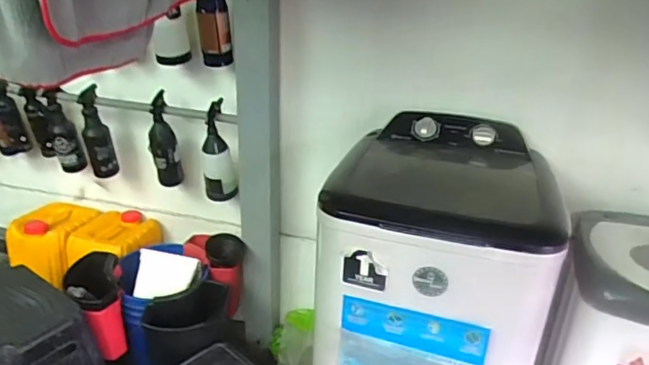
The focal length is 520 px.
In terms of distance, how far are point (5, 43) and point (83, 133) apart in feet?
3.19

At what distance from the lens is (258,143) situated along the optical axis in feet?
4.93

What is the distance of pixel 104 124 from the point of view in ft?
5.44

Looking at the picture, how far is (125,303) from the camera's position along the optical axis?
146.7 cm

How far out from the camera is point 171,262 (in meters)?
1.56

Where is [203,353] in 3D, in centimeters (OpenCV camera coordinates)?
(-33.3, 47.1, 142.9)

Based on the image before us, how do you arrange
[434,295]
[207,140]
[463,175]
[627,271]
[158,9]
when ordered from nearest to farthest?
[158,9] → [434,295] → [627,271] → [463,175] → [207,140]

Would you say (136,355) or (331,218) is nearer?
(331,218)

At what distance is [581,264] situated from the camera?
1272 mm

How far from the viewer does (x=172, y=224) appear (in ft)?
5.91

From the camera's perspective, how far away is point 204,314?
147.4 centimetres

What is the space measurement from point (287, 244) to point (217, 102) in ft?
1.69

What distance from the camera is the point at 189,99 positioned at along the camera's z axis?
1.51m

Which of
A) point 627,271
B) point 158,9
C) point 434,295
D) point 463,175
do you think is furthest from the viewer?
point 463,175

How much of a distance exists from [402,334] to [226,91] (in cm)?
80.3

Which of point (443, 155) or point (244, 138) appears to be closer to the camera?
point (443, 155)

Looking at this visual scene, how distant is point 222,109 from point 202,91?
0.08 m

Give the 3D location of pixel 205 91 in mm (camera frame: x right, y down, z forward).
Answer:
(-337, -259, 1474)

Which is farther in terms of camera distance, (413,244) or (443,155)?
(443,155)

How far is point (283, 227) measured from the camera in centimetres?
176.0

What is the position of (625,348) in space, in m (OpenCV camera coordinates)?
(0.619, 0.341, 1.069)

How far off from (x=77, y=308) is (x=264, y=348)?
658 mm

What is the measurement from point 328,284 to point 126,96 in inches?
35.44
